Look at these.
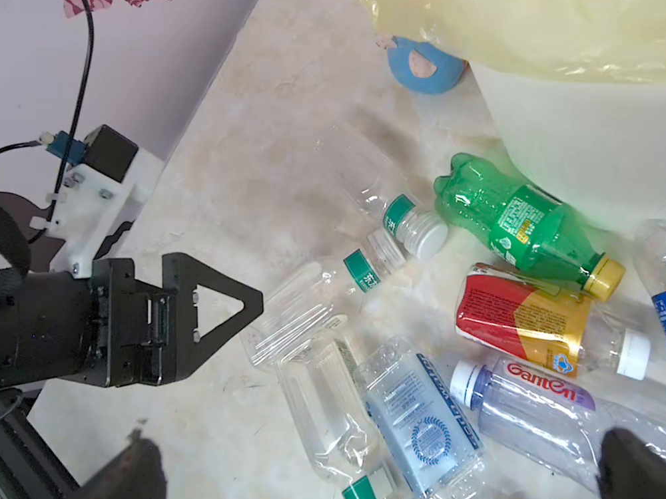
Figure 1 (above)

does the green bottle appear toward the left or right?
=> Right.
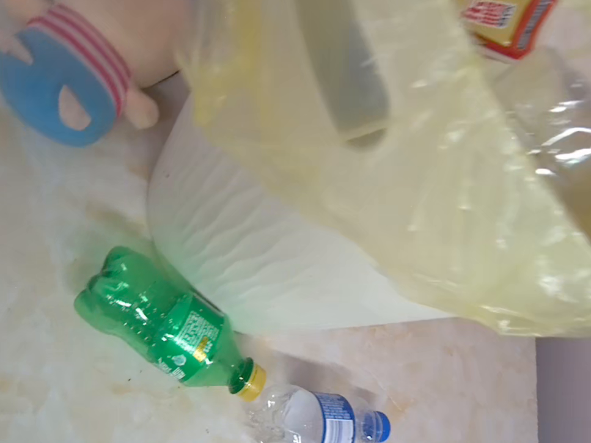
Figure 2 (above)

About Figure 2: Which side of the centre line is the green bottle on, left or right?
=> Left.
